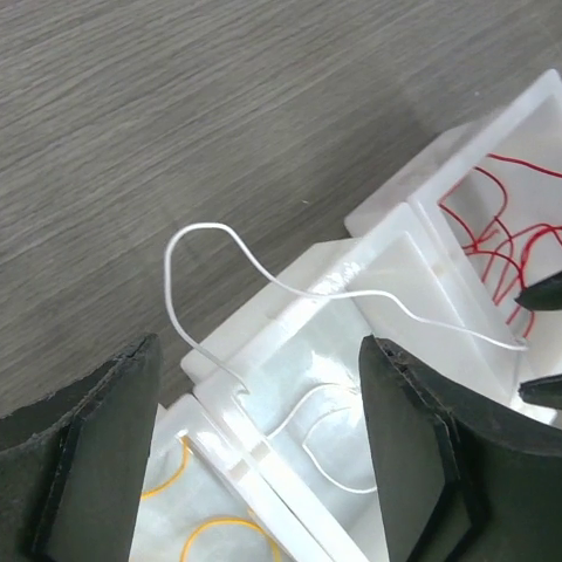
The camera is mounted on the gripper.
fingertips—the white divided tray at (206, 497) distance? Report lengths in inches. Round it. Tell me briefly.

6 in away.

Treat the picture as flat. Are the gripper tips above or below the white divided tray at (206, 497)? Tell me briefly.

In the picture, the gripper tips are above the white divided tray at (206, 497).

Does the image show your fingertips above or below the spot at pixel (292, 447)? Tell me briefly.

The fingertips appear above the spot at pixel (292, 447) in the image.

